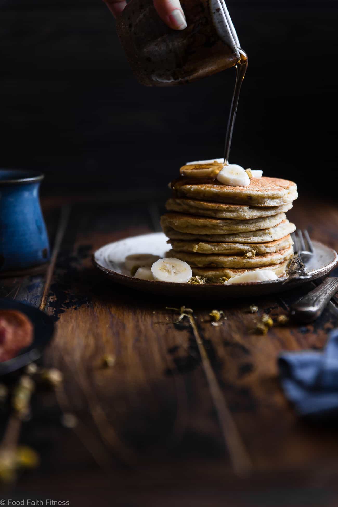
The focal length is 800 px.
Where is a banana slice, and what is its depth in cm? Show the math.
Location: (253, 277)
Endpoints: (224, 282), (275, 274)
Apparent span = √((275 − 224)² + (282 − 274)²) = 52 px
Physical span ≈ 4.0 cm
Depth = focal length × physical span ÷ apparent span = 800 × 4.0 ÷ 52 = 61.5 cm
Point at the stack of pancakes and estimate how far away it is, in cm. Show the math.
Location: (229, 225)
Endpoints: (160, 220), (294, 229)
Apparent span = √((294 − 160)² + (229 − 220)²) = 134 px
Physical span ≈ 11.0 cm
Depth = focal length × physical span ÷ apparent span = 800 × 11.0 ÷ 134 = 65.7 cm
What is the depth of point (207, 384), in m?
0.511
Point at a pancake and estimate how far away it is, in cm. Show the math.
Location: (238, 236)
Endpoints: (168, 237), (295, 230)
Apparent span = √((295 − 168)² + (237 − 230)²) = 127 px
Physical span ≈ 10.5 cm
Depth = focal length × physical span ÷ apparent span = 800 × 10.5 ÷ 127 = 66.1 cm
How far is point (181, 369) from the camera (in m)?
0.529
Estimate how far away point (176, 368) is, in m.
0.530
